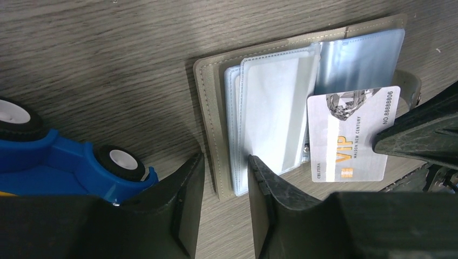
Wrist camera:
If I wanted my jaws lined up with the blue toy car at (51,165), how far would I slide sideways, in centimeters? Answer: left: 7.0
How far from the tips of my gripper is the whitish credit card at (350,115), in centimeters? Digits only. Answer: 9.0
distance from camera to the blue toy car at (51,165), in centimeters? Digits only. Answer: 9.5
